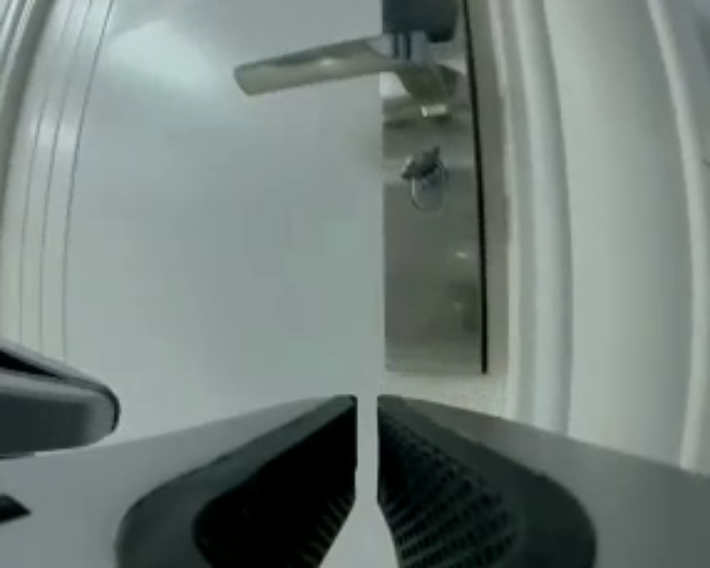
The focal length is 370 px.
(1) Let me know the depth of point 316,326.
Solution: 286 mm
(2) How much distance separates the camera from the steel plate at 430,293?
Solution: 245 mm
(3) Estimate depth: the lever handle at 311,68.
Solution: 210 mm
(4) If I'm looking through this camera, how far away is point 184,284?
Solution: 338 mm
